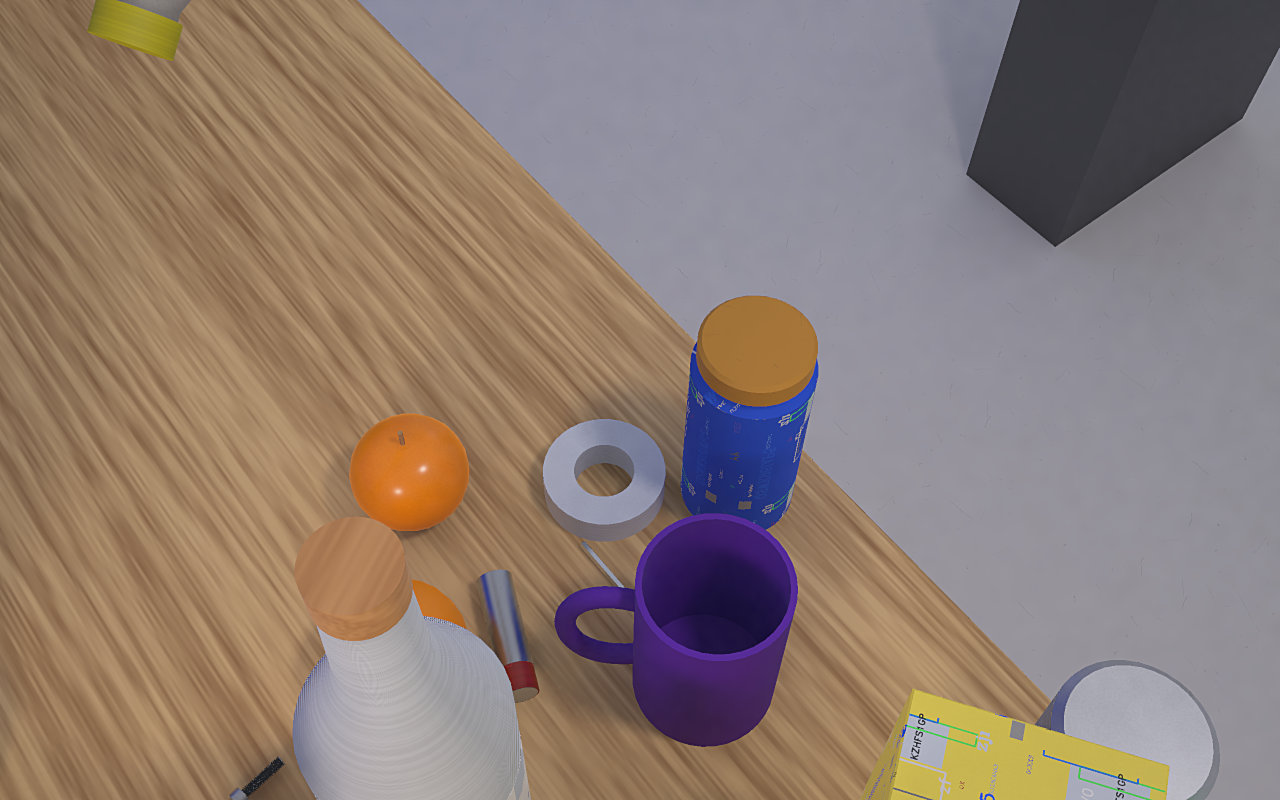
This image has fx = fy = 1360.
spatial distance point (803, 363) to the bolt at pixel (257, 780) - 12.6in.
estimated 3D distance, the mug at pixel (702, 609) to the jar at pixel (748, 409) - 4.8in.
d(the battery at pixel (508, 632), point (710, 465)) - 5.1in.
